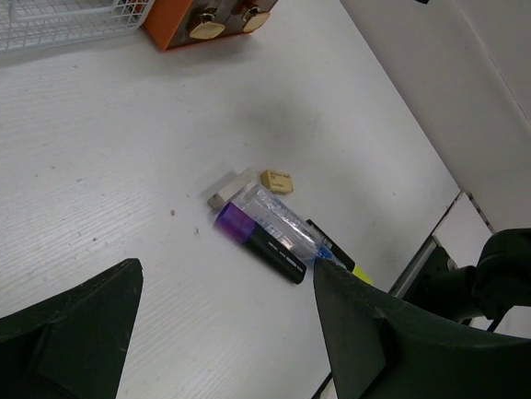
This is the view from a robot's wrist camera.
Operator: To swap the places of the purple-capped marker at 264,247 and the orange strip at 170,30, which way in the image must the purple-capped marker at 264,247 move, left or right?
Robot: left
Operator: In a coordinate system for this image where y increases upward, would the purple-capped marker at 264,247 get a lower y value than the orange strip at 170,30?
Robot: yes
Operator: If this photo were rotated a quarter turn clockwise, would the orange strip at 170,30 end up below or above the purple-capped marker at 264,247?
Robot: above
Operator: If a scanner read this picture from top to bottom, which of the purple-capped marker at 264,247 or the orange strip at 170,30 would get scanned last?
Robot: the purple-capped marker
